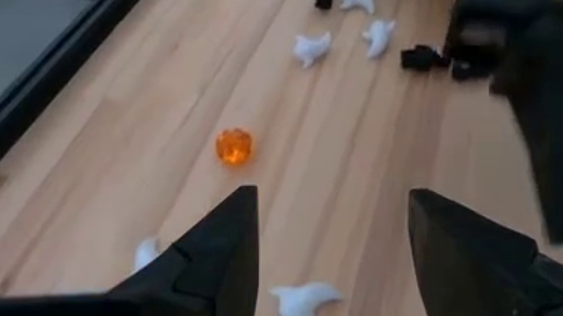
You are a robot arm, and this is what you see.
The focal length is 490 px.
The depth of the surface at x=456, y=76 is 12.6 inches.
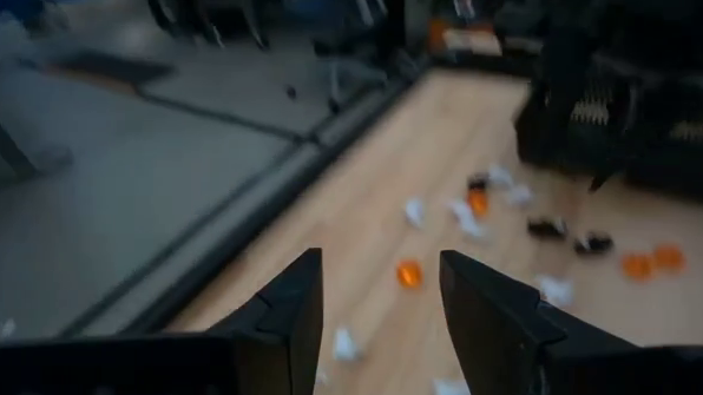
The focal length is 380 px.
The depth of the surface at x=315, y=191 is 17.5 inches.
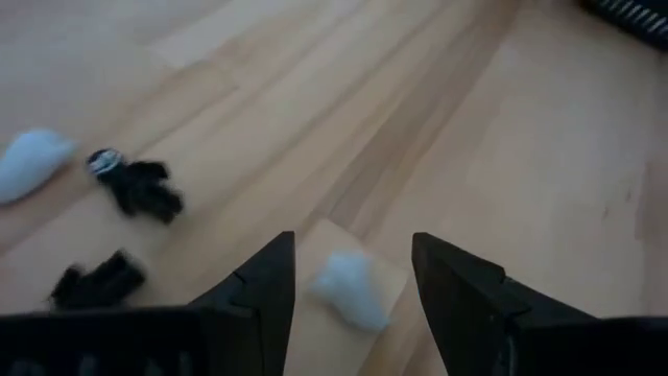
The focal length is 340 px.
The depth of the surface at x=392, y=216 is 5.6 inches.
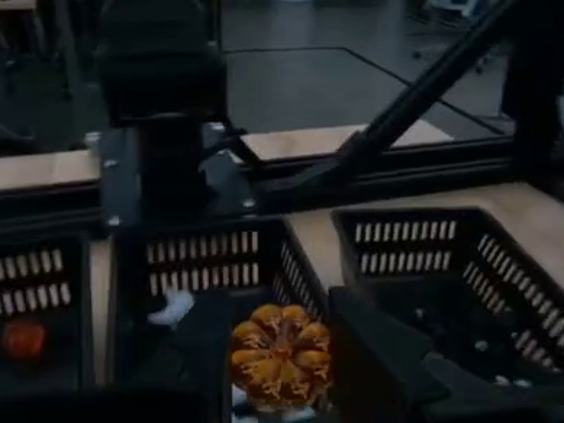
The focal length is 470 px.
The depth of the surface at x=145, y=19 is 12.1 inches.
